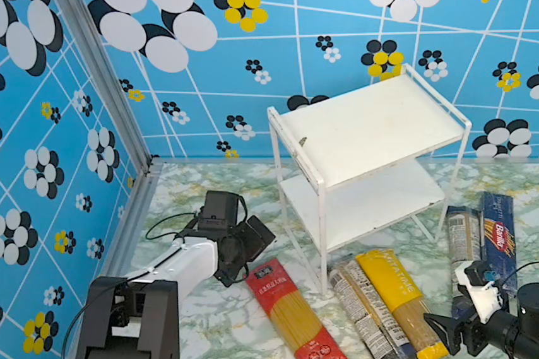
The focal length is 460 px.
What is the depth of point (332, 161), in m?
0.766
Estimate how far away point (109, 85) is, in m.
1.050
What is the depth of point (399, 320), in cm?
92.1
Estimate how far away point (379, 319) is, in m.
0.908
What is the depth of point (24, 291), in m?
0.807
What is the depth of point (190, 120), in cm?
118.0
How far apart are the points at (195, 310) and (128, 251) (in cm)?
24.6
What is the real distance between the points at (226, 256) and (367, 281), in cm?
35.4
